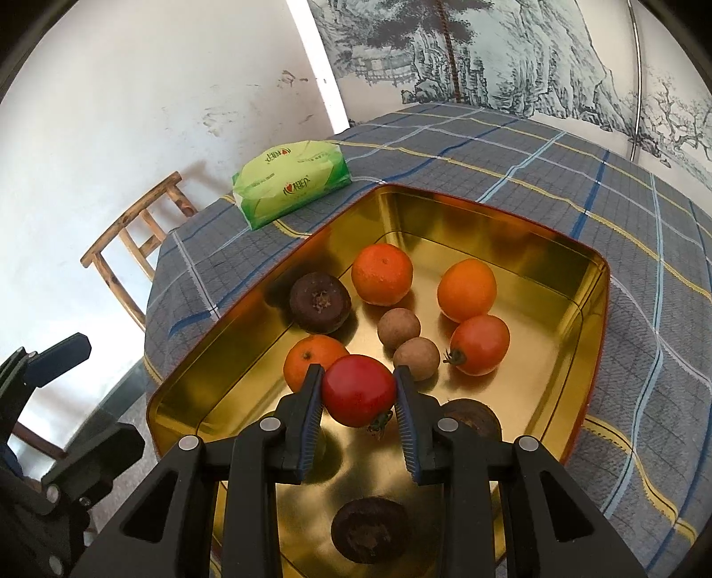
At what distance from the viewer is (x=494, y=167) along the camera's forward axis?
0.28 meters

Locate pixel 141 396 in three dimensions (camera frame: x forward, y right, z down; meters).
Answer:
(0.985, -1.071, 0.472)

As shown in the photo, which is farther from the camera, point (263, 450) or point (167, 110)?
point (167, 110)

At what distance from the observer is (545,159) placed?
28.3cm

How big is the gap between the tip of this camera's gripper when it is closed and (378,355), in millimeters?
40

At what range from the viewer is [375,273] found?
166 millimetres

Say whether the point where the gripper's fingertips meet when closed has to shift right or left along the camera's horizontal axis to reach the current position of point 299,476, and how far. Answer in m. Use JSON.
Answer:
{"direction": "left", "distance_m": 0.018}

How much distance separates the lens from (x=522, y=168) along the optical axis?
27.4 cm

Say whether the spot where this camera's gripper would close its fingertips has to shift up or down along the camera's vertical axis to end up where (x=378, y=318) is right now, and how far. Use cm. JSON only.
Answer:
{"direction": "up", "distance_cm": 2.5}

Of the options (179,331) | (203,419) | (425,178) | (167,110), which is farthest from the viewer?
(167,110)

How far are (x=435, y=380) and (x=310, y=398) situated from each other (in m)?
0.08

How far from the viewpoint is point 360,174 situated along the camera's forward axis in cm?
32.5

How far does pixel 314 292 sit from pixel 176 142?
0.92 m

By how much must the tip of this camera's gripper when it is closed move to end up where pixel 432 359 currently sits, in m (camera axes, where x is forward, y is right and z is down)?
(0.007, 0.038, -0.007)

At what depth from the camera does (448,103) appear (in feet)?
1.77

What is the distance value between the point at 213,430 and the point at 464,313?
6.99 inches

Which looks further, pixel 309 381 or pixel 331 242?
pixel 331 242

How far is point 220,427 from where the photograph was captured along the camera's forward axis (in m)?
0.15

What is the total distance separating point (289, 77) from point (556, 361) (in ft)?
3.74

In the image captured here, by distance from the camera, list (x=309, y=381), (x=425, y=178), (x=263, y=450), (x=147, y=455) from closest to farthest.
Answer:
(x=263, y=450) → (x=309, y=381) → (x=425, y=178) → (x=147, y=455)

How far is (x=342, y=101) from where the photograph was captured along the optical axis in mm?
852

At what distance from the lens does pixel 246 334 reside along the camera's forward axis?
0.533 feet

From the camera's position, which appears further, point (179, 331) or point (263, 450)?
point (179, 331)

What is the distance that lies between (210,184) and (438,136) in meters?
0.80

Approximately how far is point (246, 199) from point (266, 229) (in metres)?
0.04

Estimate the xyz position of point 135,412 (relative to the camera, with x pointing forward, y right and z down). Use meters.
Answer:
(0.927, -1.083, 0.543)

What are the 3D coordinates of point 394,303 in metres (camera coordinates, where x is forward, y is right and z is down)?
(0.188, 0.026, 0.002)
